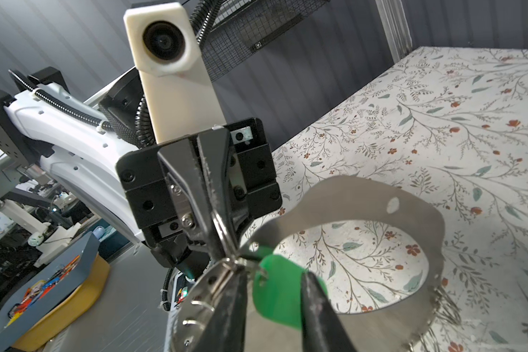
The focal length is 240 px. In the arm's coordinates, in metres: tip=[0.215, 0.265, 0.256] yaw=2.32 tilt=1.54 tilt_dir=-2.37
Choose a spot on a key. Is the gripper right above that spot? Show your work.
Key: pixel (277, 298)
Spot straight below the gripper: (271, 284)
Error right in the picture ≈ 0.002 m
Error up in the picture ≈ -0.004 m
Picture right, in the arm's axes = (cos(yaw), sin(yaw)) = (cos(2.32), sin(2.32)) = (-0.681, 0.732)
Picture up, in the arm's axes = (-sin(yaw), cos(yaw)) = (-0.732, -0.681)
Move = error right × picture right + error up × picture up = 0.002 × (-0.681, 0.732) + (-0.004) × (-0.732, -0.681) = (0.002, 0.004) m
Target = tip + move = (0.215, 0.265) + (0.002, 0.004) = (0.217, 0.269) m
Distance to move = √(0.002² + 0.004²) = 0.004 m
Lined up (within 0.02 m)? 0.004 < 0.02, so yes
